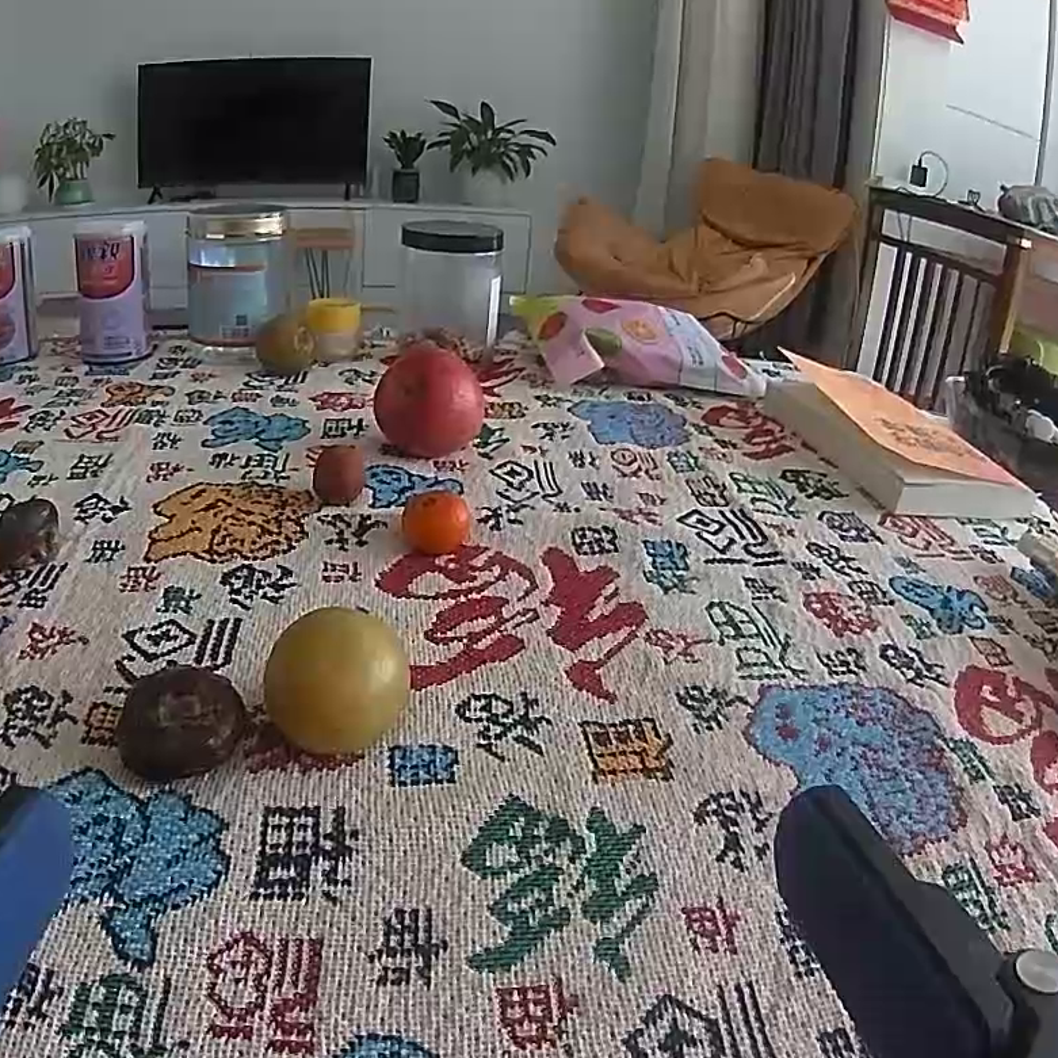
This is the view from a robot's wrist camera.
the yellow-green fruit at (x=333, y=680) span across	4.9 cm
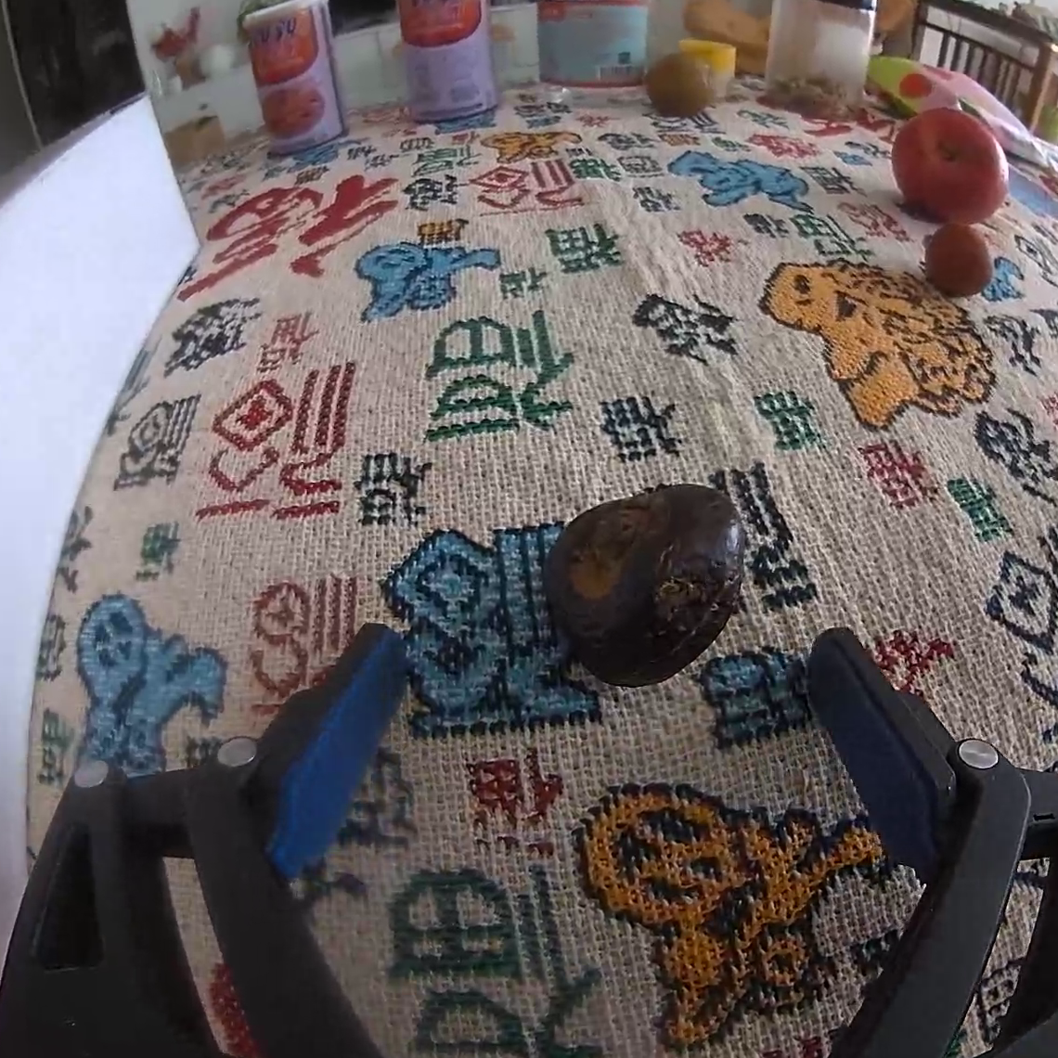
the dark wrinkled fruit at (x=643, y=572) span across	3.7 cm
